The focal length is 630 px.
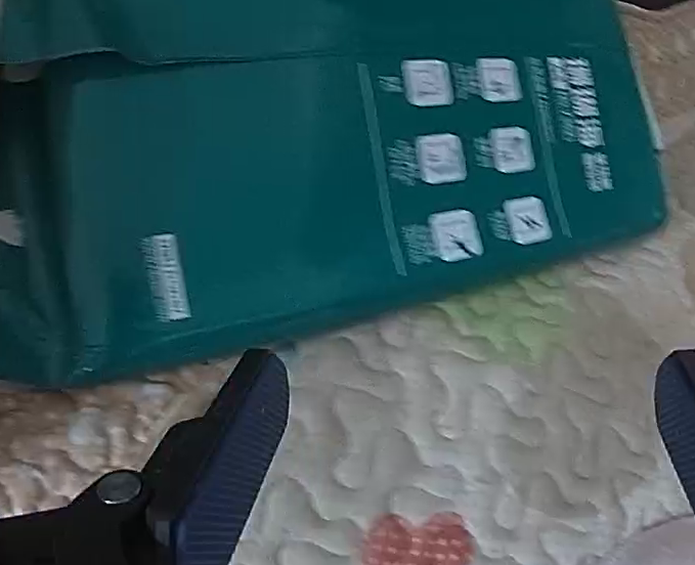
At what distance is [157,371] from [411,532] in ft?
0.37

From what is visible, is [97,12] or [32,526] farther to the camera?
[97,12]

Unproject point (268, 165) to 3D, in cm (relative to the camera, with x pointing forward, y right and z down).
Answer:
(23.7, -3.1, -4.4)

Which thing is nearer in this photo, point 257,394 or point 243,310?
point 257,394

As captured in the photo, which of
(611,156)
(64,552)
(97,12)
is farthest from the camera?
(611,156)

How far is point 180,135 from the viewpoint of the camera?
0.23m

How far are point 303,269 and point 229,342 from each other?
4.0 cm

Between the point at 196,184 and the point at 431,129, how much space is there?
10.4cm

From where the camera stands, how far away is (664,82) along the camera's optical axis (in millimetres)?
389

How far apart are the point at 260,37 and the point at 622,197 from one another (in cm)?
20.1

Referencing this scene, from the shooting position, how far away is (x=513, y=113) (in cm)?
28.0

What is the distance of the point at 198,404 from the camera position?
23.1 cm

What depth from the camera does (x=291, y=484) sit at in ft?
0.74

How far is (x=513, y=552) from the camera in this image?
0.754ft

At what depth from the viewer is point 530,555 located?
0.756 feet

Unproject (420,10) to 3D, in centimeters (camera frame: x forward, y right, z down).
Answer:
(26.4, 3.0, -12.2)

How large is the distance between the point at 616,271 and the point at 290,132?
0.635 ft

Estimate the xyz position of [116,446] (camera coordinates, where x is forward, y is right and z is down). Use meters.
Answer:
(0.212, -0.085, 0.060)

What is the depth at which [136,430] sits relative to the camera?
217 millimetres

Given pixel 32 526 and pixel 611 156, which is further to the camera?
pixel 611 156

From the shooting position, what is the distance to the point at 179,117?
0.737 feet

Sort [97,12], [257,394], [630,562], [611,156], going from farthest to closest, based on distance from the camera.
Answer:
[611,156] > [630,562] > [97,12] > [257,394]

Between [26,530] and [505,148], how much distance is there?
25.3 cm
